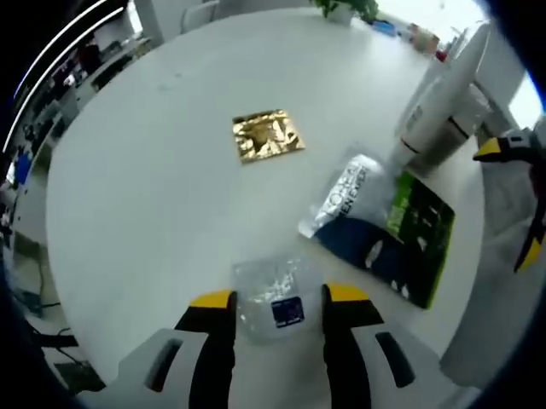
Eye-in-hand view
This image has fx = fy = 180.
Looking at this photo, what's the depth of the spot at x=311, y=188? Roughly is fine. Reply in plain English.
That's 6in.
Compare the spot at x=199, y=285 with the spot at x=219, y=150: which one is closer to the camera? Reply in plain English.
The spot at x=199, y=285 is closest.
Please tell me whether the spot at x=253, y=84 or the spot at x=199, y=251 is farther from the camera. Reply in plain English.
I'd go with the spot at x=253, y=84.
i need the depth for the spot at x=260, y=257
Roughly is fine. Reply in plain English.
Looks like 5in.
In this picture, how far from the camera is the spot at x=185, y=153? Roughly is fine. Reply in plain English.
Around 7in.
